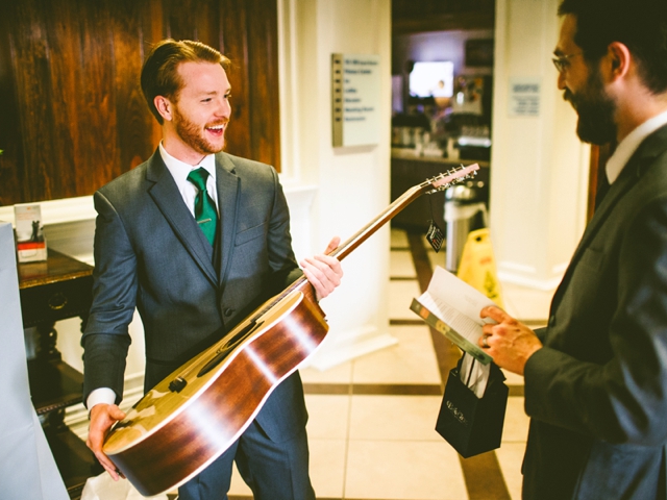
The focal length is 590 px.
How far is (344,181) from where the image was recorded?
3.56 meters

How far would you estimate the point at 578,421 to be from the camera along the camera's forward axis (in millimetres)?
1004

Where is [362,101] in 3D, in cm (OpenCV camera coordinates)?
(17, -88, 352)

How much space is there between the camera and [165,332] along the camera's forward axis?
1512 millimetres

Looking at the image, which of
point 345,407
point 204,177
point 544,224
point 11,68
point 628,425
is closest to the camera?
point 628,425

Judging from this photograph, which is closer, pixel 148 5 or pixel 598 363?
pixel 598 363

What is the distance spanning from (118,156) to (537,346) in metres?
2.35

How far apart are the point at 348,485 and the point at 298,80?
2195mm

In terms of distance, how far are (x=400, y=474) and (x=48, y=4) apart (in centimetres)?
257

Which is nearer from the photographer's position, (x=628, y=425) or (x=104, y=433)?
(x=628, y=425)

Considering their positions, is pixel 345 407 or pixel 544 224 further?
pixel 544 224

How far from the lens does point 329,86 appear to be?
3.37m

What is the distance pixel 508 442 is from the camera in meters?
2.83

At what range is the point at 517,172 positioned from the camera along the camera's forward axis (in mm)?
5098

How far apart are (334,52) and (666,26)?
256 cm

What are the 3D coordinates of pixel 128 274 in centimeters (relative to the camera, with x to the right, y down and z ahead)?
(-52, 6, 149)

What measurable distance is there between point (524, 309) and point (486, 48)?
3.85 m

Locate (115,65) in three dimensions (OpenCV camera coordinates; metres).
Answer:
(-1.04, -0.88, 2.81)

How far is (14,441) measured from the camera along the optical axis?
36.0 inches

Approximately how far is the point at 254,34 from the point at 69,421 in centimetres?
223

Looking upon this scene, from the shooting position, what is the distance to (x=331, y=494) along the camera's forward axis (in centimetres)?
248

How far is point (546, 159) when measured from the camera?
489 cm

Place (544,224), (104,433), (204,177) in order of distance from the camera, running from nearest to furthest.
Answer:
1. (104,433)
2. (204,177)
3. (544,224)
